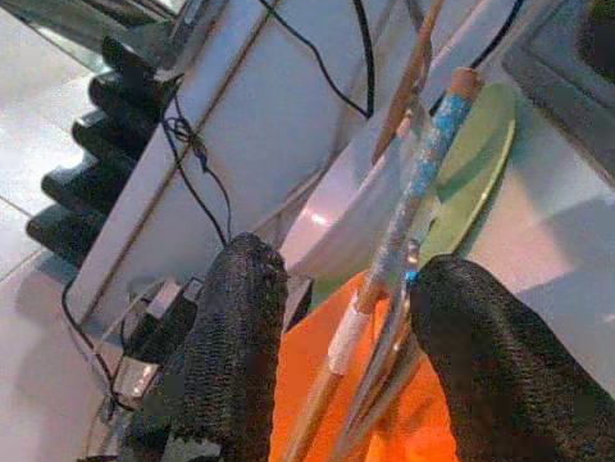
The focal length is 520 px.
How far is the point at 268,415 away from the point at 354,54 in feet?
1.589

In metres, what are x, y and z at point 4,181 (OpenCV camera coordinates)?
(-0.512, -0.083, 0.863)

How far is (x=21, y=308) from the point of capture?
716mm

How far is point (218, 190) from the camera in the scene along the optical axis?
0.612m

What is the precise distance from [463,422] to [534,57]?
379mm

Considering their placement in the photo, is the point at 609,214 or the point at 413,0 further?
the point at 413,0

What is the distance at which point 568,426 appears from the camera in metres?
0.061

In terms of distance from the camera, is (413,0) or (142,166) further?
(142,166)

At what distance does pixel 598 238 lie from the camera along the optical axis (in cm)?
20.5

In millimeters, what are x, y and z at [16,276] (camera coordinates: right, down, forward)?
(-429, 67, 747)

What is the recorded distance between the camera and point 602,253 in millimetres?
198

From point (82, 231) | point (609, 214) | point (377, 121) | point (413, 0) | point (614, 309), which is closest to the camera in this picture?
point (614, 309)

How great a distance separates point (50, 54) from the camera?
120.6cm

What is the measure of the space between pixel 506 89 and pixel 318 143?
235 mm

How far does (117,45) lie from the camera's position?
1.955 feet

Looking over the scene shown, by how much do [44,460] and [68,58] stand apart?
970 mm

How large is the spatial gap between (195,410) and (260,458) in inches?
0.49

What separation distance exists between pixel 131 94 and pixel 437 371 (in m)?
0.633

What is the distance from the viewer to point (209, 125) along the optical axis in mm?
579

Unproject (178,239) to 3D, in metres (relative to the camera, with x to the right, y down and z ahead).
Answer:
(-0.167, 0.011, 0.661)

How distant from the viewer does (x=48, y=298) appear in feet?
2.465

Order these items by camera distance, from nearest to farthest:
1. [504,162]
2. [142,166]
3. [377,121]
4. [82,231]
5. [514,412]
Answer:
[514,412] → [504,162] → [377,121] → [142,166] → [82,231]

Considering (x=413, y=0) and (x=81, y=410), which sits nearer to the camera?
(x=413, y=0)
